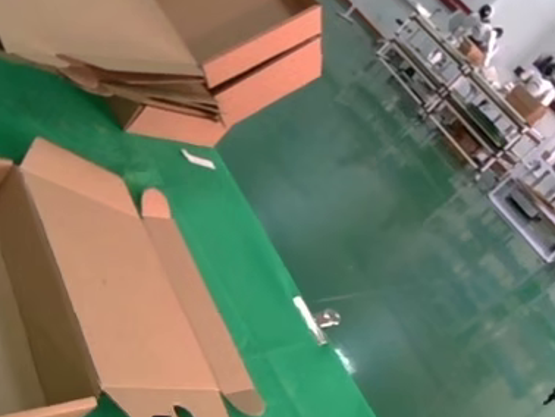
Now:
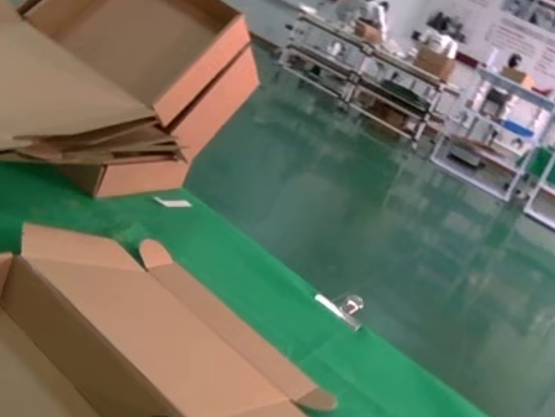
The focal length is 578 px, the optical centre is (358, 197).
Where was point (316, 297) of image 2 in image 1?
[294, 299]
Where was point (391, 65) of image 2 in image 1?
[483, 91]
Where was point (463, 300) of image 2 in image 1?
[465, 343]
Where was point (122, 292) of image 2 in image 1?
[102, 233]
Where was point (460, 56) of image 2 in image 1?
[554, 106]
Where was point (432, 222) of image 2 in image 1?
[468, 256]
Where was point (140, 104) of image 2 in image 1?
[191, 61]
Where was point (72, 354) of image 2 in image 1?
[26, 276]
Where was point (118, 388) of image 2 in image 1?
[51, 324]
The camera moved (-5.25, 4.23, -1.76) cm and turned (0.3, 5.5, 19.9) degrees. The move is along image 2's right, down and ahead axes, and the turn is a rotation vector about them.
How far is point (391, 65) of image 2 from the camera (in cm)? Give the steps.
Match in image 1: (483, 91)
Lens distortion: small
Without the rotation = (483, 91) rotated by (-0.3, -5.5, -19.9) degrees = (385, 69)
Shift in x = 385 - 391 = -6 px, too small to triangulate
Depth by eye: about 635.2 cm
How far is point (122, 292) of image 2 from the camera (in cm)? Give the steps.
Match in image 1: (102, 233)
Lens distortion: small
Without the rotation = (102, 233) rotated by (-0.3, -5.5, -19.9) degrees = (63, 337)
Shift in x = 63 - 122 = -59 px
Pixels from centre = 63 - 358 = -295 px
Depth = (focal length * move right - pixels from centre * move ahead) / shift = (578 * (-5.25) - (-295) * (-1.76)) / (-59) = (-3034.5 - 519.2) / (-59) = -3553.7 / (-59) = 60.2 cm
